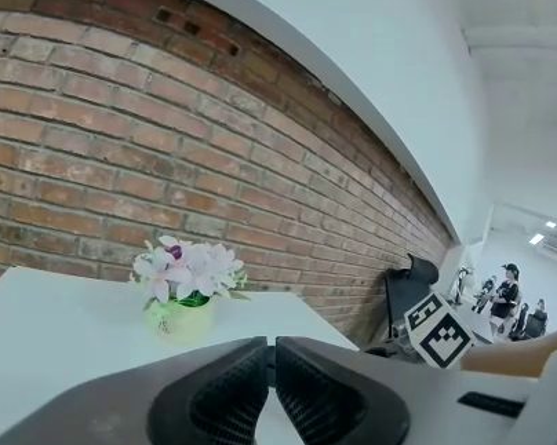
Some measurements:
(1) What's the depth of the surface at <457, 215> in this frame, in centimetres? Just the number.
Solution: 161.4
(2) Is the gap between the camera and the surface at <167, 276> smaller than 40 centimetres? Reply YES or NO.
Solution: YES
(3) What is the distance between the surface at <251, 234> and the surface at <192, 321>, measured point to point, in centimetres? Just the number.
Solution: 35.4
